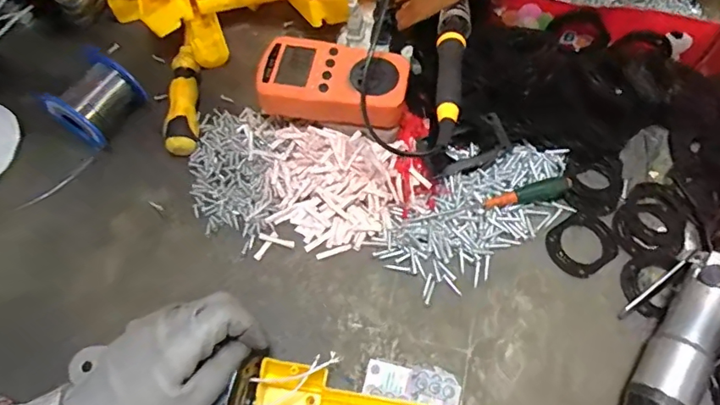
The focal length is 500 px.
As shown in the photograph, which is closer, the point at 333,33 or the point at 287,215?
the point at 287,215

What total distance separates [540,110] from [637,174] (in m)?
0.105

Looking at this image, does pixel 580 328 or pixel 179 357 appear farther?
pixel 580 328

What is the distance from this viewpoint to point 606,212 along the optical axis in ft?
1.448

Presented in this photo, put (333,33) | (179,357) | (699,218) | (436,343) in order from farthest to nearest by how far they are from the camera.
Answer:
(333,33)
(699,218)
(436,343)
(179,357)

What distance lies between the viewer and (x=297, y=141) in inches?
17.94

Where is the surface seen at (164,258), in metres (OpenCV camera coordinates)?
(-0.167, 0.048, 0.428)

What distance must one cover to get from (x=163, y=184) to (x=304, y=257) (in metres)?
0.153

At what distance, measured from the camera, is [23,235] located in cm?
42.4

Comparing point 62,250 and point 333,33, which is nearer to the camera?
point 62,250

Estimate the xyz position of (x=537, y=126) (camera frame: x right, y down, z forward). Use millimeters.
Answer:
(163, -70, 462)

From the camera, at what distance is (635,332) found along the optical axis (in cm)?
39.5

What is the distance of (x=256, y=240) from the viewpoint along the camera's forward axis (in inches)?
16.80

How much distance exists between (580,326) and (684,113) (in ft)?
0.744

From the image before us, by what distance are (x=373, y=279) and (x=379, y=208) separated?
61 mm

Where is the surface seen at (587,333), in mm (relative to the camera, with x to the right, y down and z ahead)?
(179, 103, 396)

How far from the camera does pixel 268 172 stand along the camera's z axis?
1.479ft

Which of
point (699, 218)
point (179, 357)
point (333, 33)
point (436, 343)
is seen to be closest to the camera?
point (179, 357)

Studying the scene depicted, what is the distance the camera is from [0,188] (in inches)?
17.51

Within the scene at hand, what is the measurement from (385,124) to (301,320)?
0.179 m

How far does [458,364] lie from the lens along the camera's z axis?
38.7 cm

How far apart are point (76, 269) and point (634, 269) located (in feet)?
1.515

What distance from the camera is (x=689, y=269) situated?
387 mm
